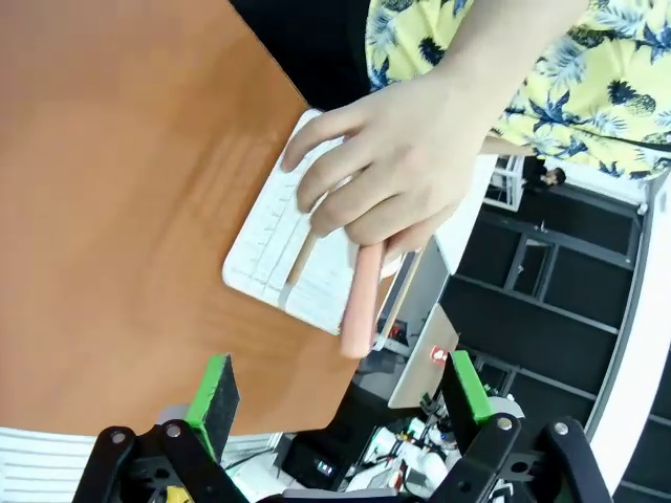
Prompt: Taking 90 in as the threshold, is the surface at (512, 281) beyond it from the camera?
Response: yes

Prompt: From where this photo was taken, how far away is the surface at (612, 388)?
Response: 357.3 cm

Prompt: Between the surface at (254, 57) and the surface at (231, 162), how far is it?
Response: 15.2 cm

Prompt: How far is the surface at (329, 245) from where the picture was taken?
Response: 76.5 cm

